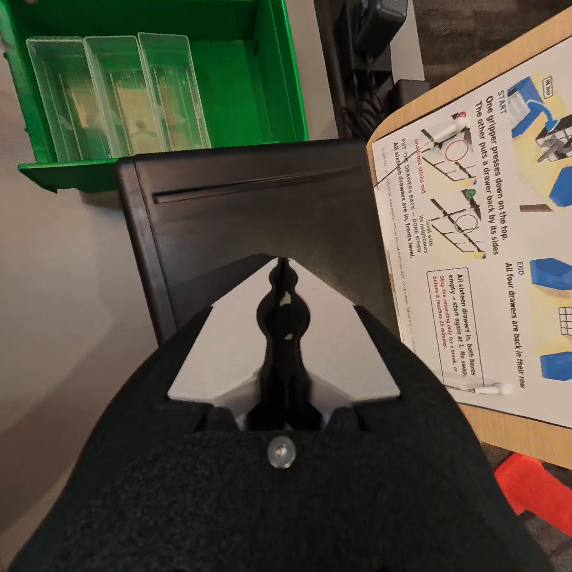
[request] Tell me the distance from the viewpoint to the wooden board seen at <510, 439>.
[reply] 0.226 m
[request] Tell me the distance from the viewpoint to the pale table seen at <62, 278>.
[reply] 0.310 m
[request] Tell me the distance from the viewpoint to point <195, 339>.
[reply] 0.081 m
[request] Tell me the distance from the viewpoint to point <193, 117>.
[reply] 0.336 m
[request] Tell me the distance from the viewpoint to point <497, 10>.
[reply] 1.217 m
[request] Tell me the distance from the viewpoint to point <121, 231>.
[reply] 0.323 m
